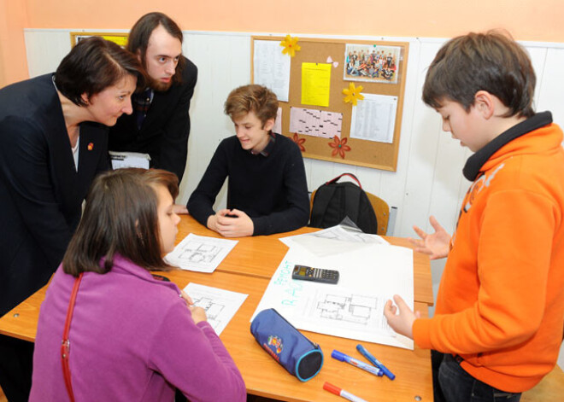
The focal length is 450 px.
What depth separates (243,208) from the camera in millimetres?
2307

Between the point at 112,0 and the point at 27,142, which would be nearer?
the point at 27,142

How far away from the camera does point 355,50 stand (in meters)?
2.33

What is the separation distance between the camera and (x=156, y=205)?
0.98m

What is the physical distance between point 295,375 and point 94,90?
1.10 meters

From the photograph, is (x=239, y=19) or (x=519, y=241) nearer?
(x=519, y=241)

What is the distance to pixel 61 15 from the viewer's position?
3000 mm

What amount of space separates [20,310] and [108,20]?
85.1 inches

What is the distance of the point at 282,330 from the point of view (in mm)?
1177

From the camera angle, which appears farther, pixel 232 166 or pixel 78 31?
pixel 78 31

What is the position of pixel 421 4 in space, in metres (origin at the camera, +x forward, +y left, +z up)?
(2.19, -0.68, 0.96)

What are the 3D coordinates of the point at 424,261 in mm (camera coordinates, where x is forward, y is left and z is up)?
(1690, -536, -229)

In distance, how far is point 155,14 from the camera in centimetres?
188

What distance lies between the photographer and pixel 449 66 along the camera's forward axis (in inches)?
38.8

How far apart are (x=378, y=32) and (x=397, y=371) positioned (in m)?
1.75

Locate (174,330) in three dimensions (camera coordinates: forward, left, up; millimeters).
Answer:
(910, 218, -264)

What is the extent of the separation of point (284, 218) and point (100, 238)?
1.08 m

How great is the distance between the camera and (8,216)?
1572 mm

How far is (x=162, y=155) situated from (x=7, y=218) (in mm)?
874

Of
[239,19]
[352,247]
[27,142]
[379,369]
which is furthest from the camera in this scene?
[239,19]

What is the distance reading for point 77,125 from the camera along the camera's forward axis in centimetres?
169

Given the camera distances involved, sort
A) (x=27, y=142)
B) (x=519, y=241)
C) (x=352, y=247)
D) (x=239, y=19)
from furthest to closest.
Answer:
(x=239, y=19)
(x=352, y=247)
(x=27, y=142)
(x=519, y=241)

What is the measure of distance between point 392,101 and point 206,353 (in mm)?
1785
